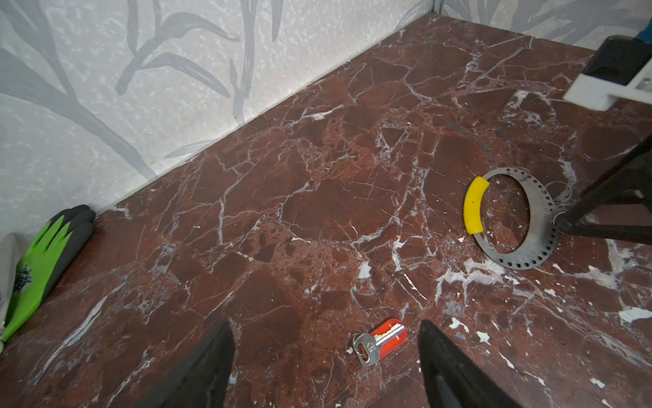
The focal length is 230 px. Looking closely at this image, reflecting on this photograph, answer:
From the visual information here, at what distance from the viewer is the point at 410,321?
23.4cm

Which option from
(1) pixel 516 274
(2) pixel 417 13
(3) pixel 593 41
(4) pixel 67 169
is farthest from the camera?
(2) pixel 417 13

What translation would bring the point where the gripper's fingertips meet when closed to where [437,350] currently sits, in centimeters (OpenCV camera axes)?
(3.8, -0.5, -1.8)

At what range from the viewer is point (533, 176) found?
0.293 m

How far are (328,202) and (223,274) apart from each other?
0.547 feet

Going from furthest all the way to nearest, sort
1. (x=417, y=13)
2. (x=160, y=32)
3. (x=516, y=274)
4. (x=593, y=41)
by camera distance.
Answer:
(x=417, y=13), (x=593, y=41), (x=160, y=32), (x=516, y=274)

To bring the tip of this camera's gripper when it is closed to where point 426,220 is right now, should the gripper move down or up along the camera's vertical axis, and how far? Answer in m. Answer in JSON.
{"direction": "up", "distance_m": 0.031}

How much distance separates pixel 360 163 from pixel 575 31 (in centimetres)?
53.6

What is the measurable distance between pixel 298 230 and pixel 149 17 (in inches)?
14.47

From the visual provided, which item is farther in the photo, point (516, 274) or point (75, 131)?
point (75, 131)

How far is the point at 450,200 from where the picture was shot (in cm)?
29.9

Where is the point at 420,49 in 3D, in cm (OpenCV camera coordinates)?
(21.2, -31.8, 50.6)

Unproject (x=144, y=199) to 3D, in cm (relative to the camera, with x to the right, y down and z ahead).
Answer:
(-31.8, -0.6, 40.2)

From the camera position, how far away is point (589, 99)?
19.2 centimetres

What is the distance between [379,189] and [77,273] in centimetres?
46.5

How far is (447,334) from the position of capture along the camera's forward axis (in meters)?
0.222

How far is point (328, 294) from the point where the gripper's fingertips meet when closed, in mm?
174

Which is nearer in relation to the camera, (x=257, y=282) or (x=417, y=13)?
(x=257, y=282)

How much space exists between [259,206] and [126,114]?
274 millimetres

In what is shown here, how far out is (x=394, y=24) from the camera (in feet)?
1.932

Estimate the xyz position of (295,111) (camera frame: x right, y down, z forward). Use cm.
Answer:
(-5.9, -17.5, 46.3)

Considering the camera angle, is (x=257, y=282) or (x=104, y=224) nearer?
(x=257, y=282)

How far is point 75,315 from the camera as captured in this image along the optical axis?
0.305 m

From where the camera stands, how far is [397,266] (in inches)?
10.44

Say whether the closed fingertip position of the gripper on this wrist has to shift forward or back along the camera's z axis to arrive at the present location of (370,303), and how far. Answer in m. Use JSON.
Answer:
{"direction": "forward", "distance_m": 0.155}

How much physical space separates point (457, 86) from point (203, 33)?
0.454 meters

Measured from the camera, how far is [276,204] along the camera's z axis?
345 millimetres
